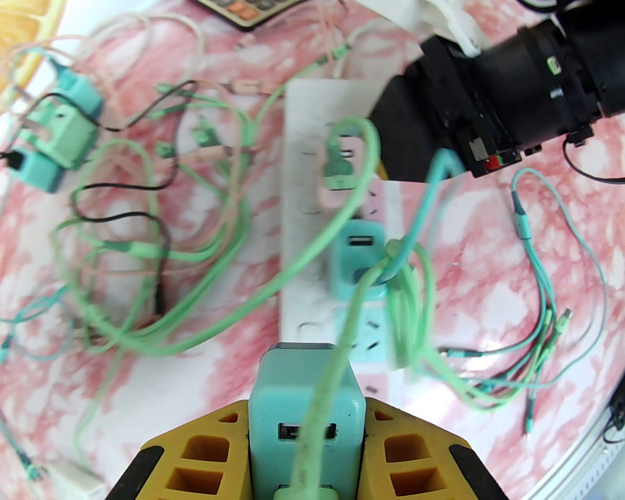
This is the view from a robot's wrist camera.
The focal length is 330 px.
Depth-wise, pixel column 187, row 259 or the teal plug at column 278, row 390: which comes first? Use a full sentence. -> Between pixel column 187, row 259 and the teal plug at column 278, row 390, the one that comes first in depth is the teal plug at column 278, row 390.
Depth-wise, pixel column 141, row 480 or pixel column 312, row 150: which comes first? Use a full sentence. -> Between pixel column 141, row 480 and pixel column 312, row 150, the one that comes first in depth is pixel column 141, row 480.
Depth-wise, pixel column 172, row 56 or pixel column 476, row 35: which comes first? Use a full sentence. -> Between pixel column 172, row 56 and pixel column 476, row 35, the one that comes first in depth is pixel column 476, row 35.
Depth-wise, pixel column 163, row 177 or pixel column 529, row 126: which comes first? Use a full sentence. -> Between pixel column 163, row 177 and pixel column 529, row 126, the one that comes first in depth is pixel column 529, row 126.
